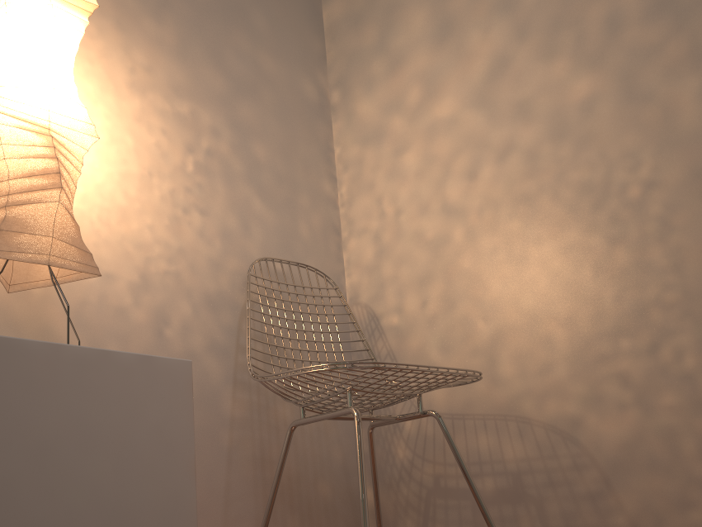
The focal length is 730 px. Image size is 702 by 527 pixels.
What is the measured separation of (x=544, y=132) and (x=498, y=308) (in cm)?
51

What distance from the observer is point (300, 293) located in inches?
84.8

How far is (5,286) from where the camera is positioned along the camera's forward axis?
4.74ft

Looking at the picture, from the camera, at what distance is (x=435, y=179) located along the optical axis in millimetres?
2342

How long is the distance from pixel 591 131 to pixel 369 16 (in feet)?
3.30

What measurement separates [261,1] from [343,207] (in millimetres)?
739

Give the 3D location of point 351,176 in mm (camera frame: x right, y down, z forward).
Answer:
(2, -299, 2577)

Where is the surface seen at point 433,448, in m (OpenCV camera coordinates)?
(0.25, 0.55, 2.14)

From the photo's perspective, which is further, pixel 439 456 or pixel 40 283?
pixel 439 456

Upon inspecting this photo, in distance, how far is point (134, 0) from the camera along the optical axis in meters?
2.10

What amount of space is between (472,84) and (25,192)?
143 cm

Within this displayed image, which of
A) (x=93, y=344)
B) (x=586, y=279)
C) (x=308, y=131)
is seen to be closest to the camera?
(x=93, y=344)

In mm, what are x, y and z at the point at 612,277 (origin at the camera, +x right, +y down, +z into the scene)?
(677, 39, 1908)

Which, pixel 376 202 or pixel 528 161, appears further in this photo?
pixel 376 202

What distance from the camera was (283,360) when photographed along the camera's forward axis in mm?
2149

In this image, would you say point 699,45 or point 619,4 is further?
point 619,4

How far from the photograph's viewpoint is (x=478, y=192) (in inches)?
87.7

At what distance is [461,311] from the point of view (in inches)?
85.7

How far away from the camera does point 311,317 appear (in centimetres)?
213

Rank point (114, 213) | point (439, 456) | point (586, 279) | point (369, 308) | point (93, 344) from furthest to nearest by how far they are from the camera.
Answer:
point (369, 308) > point (439, 456) > point (586, 279) > point (114, 213) > point (93, 344)

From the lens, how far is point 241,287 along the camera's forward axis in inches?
82.6

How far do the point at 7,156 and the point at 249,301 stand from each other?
76cm

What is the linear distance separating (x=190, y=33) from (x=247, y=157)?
0.39 m
